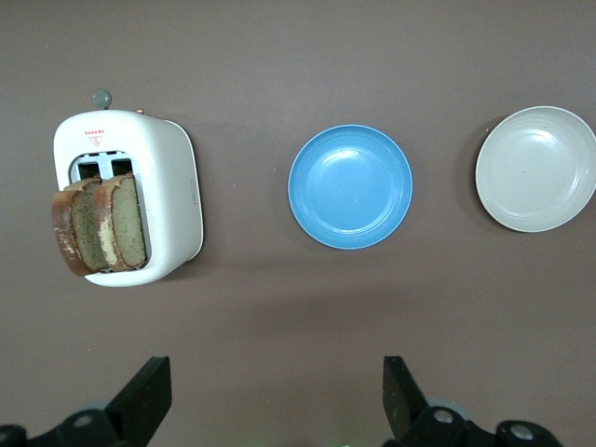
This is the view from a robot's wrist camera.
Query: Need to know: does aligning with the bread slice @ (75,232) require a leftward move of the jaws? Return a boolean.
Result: true
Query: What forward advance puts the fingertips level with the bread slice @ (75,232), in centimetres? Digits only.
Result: 23
